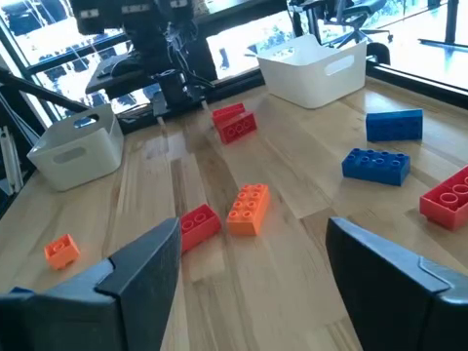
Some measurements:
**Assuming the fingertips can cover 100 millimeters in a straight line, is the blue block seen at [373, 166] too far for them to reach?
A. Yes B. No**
A

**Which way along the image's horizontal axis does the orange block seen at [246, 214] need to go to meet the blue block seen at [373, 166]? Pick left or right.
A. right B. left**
A

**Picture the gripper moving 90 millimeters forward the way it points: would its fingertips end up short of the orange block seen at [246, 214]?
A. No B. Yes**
B

